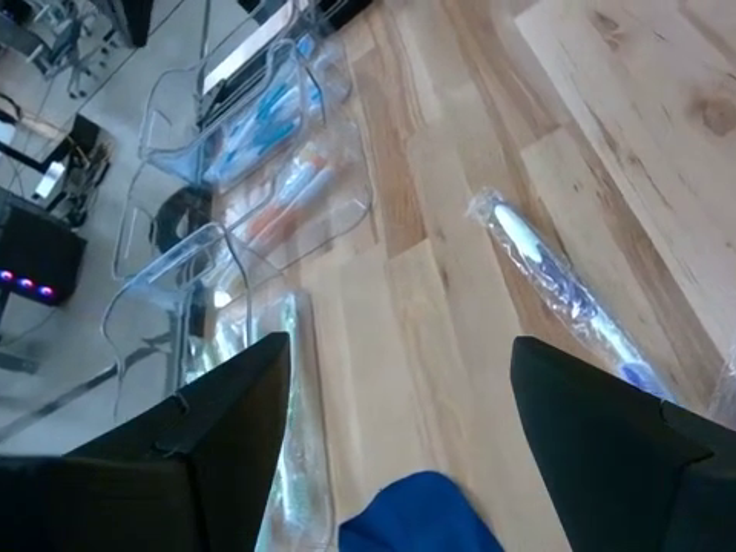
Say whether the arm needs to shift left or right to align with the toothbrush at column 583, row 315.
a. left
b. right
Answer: b. right
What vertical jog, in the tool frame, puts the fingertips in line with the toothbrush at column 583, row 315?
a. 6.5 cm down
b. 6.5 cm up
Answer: a. 6.5 cm down
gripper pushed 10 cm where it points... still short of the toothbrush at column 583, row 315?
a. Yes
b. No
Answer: a. Yes
